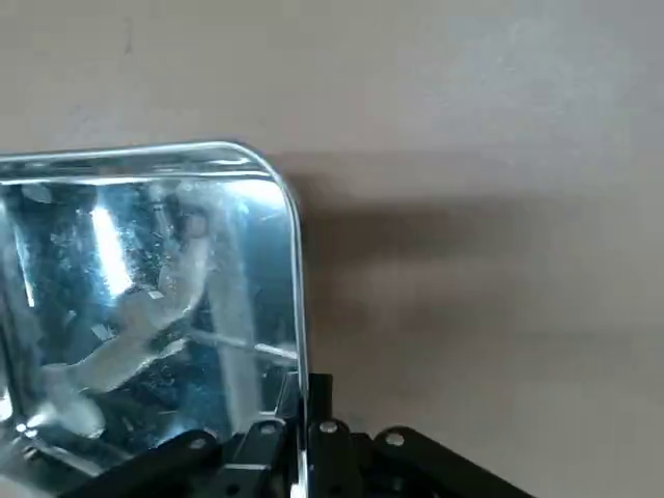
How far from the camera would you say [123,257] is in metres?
0.182

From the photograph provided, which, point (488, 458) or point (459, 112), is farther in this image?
point (488, 458)

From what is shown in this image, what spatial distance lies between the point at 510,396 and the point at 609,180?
111mm

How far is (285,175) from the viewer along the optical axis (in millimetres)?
211

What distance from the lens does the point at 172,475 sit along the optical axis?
9.2 centimetres

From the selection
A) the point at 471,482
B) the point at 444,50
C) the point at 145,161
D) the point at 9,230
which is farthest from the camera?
the point at 9,230

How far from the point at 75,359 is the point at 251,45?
0.181m

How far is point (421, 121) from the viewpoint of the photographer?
0.185 metres

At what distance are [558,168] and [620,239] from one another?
0.040 m

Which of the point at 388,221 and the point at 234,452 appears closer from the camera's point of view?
the point at 234,452

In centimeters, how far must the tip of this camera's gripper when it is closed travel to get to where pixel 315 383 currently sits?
1.9

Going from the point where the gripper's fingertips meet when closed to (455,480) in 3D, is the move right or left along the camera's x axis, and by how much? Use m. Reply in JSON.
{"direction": "right", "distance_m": 0.035}

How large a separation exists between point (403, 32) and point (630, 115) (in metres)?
0.100

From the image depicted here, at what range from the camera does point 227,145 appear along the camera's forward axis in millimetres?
130

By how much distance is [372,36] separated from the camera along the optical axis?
0.601 ft

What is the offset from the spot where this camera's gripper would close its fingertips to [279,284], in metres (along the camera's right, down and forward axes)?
(-0.013, -0.041, 0.005)

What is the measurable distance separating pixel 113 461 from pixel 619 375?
24.9 cm

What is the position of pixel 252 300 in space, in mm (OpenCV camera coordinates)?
(-33, 20, 165)

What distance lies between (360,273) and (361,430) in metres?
0.093

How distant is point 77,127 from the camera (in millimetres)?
246

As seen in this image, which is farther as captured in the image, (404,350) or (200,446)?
(404,350)

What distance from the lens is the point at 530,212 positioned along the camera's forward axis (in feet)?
0.587

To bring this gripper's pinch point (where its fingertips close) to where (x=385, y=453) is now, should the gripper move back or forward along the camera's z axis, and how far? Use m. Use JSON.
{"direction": "back", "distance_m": 0.056}

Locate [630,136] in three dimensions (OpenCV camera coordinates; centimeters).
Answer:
(12.0, -4.6, 16.2)

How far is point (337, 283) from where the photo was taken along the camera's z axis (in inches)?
8.46

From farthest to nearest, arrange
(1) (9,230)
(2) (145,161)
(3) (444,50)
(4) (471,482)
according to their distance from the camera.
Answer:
(1) (9,230) → (3) (444,50) → (2) (145,161) → (4) (471,482)

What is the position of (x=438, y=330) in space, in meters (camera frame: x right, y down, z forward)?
(0.053, 0.040, 0.204)
